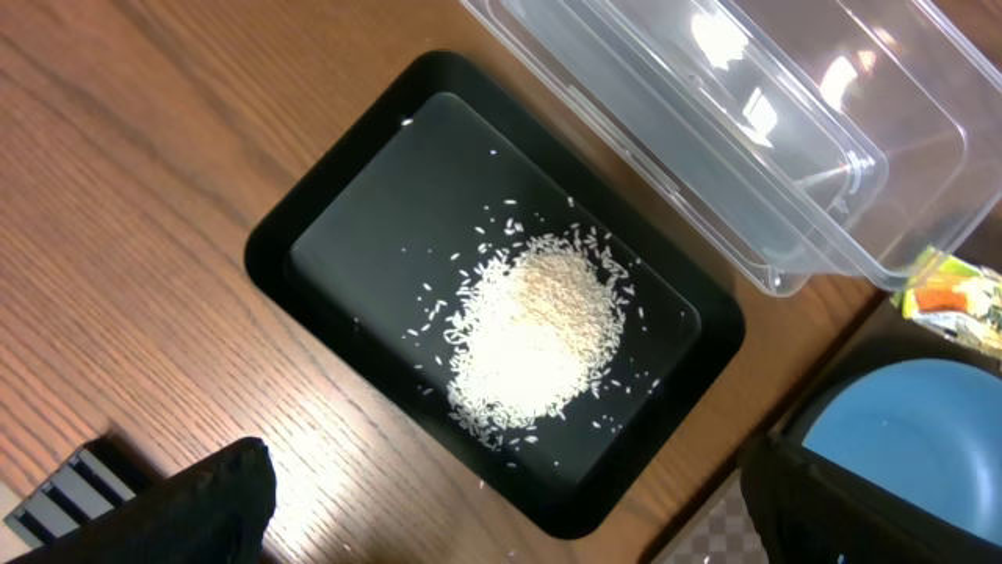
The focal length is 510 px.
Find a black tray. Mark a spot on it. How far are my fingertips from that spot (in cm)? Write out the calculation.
Where the fingertips would meet: pixel (499, 463), depth ≈ 9.5 cm
Black tray: pixel (446, 151), depth ≈ 34.9 cm
Ahead = object depth − fingertip depth = 34.9 − 9.5 = 25.4 cm
Right of the fingertips ≈ -3.9 cm
Down from the fingertips ≈ -12.4 cm
Distance = √(ahead² + right² + down²) = √(25.4² + (-3.9)² + (-12.4)²) = 28.5 cm
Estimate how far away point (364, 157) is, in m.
0.34
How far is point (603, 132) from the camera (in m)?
0.36
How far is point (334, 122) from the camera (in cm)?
34.4
